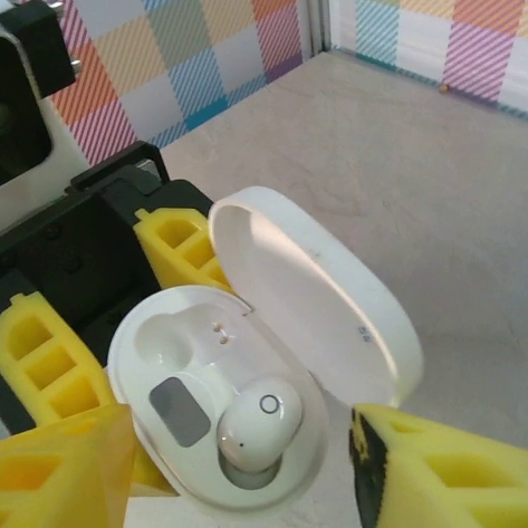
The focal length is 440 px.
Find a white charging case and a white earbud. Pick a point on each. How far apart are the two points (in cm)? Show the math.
White charging case: at (313, 316), depth: about 10.4 cm
White earbud: at (258, 426), depth: about 9.2 cm
Gap across the image: about 2.6 cm
Depth gap = 10.4 - 9.2 = 1.2 cm
Distance = sqrt(gap across the image^2 + depth gap^2) = sqrt(2.6^2 + 1.2^2) = 2.9 cm
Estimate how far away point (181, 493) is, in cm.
9.2
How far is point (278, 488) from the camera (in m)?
0.091
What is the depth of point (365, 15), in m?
0.687
